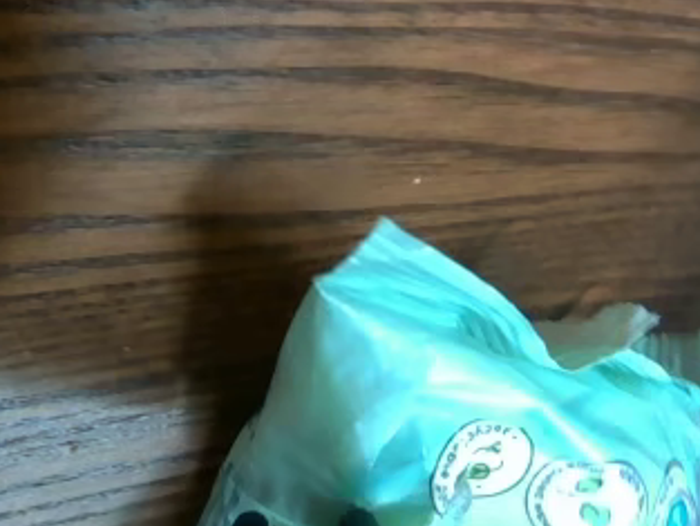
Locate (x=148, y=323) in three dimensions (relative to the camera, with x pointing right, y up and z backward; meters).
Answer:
(-0.028, -0.008, -0.098)

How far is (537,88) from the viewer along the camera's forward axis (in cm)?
11.3

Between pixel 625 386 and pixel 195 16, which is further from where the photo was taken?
pixel 625 386

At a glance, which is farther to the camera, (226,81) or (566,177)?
(566,177)

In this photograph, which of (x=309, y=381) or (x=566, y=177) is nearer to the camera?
(x=309, y=381)

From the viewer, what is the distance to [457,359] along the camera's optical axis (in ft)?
0.301

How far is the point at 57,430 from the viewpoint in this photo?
98 millimetres

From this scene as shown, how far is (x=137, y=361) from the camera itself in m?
0.100

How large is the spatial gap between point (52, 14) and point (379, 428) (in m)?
0.061

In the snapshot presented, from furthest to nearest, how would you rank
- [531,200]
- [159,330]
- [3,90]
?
[531,200] → [159,330] → [3,90]

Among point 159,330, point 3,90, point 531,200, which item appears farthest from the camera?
point 531,200

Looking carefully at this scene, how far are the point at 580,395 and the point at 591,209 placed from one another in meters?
0.040

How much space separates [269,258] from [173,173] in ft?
0.063

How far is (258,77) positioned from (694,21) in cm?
7.5

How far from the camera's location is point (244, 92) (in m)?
0.091

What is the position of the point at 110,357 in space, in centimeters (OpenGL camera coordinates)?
(-3.3, -1.3, -9.8)

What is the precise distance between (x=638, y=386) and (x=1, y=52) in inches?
3.76

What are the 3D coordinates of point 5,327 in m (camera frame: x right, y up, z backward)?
(-0.044, -0.008, -0.089)

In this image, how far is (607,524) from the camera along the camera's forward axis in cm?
10.1

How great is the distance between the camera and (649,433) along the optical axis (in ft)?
0.350

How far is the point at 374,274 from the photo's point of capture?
9.7cm

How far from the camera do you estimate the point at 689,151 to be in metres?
0.135

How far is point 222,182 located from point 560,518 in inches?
2.50
